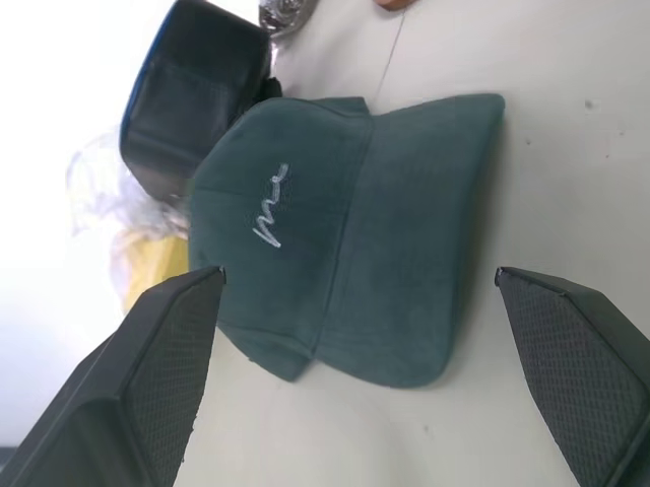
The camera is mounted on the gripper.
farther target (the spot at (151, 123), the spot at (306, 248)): spot at (151, 123)
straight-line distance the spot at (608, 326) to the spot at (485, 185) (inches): 5
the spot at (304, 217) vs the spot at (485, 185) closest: spot at (485, 185)
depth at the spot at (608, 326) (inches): 3
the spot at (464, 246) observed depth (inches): 6
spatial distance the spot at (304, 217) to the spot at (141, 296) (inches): 6
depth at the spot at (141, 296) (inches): 3
